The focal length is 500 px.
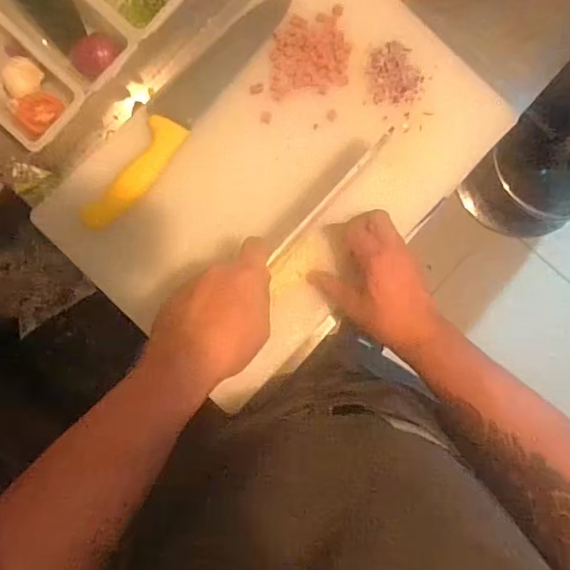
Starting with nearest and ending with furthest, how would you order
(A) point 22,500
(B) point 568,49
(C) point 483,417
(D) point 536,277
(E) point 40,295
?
(A) point 22,500 < (C) point 483,417 < (B) point 568,49 < (E) point 40,295 < (D) point 536,277

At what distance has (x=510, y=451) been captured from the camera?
35.3 centimetres

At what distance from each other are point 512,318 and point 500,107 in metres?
0.898

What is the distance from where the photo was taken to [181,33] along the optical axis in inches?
20.33

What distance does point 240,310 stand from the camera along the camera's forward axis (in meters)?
0.382

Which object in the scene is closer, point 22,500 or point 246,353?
point 22,500

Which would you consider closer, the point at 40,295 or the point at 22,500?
the point at 22,500

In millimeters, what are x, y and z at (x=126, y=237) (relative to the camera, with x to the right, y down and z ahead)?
(-163, -49, 503)

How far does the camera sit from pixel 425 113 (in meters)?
0.526

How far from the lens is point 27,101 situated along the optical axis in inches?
18.41

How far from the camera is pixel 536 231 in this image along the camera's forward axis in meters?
1.269

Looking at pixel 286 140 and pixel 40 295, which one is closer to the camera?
pixel 286 140

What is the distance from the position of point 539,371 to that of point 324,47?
1089 mm

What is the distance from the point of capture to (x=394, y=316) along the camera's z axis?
443 mm

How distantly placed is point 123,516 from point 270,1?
0.493 m

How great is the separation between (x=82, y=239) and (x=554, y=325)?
119.8cm

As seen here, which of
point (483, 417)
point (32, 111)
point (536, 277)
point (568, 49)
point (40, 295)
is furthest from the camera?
point (536, 277)

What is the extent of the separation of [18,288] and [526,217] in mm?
1155

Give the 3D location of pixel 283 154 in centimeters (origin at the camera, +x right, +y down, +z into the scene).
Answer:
(-0.2, -13.8, 51.7)

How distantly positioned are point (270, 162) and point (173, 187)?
104 mm

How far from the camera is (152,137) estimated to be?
0.496 m

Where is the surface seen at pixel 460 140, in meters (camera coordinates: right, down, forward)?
(0.188, -0.156, 0.530)

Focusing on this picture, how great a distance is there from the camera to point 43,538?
0.290m
